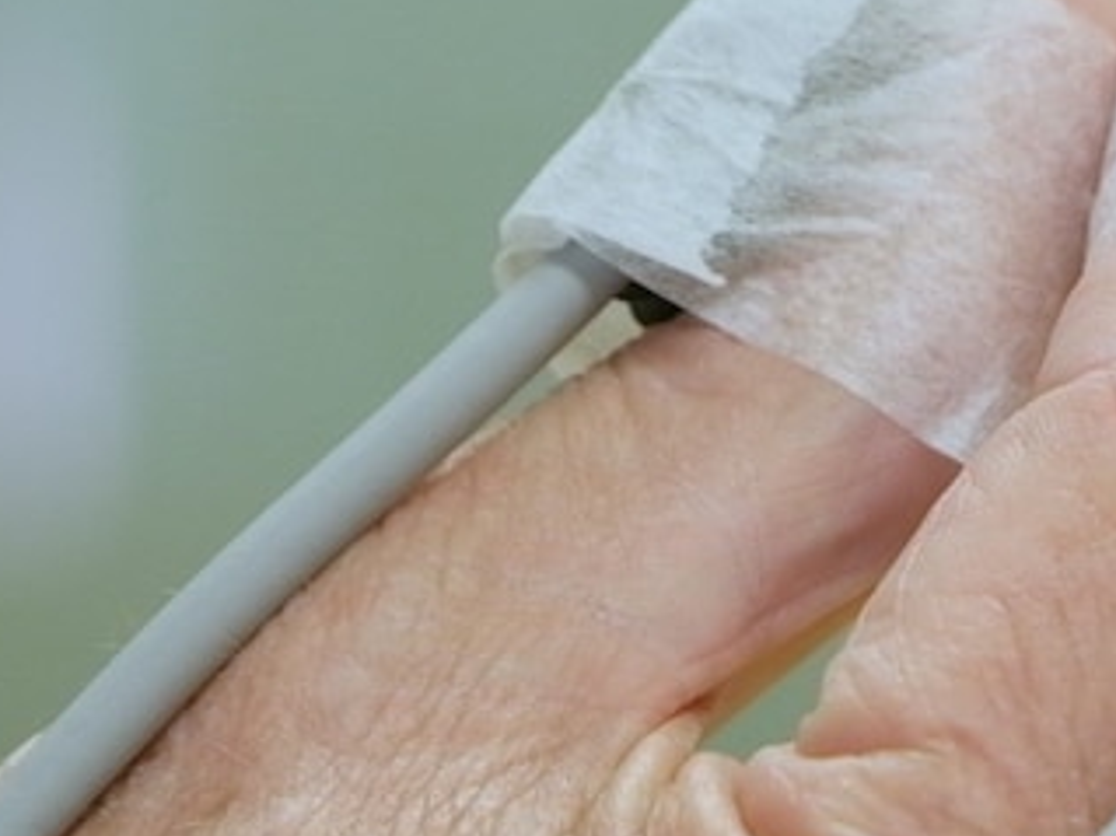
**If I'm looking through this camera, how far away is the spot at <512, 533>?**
The spot at <512, 533> lies at roughly 22.2 cm from the camera.

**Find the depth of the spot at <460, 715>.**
In camera coordinates, the spot at <460, 715> has a depth of 21.7 cm.

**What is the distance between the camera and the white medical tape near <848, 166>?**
The white medical tape near <848, 166> has a depth from the camera of 22.9 cm.

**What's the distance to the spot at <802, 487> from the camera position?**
From where the picture was taken, the spot at <802, 487> is about 22.4 cm away.

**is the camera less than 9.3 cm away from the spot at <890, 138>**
No

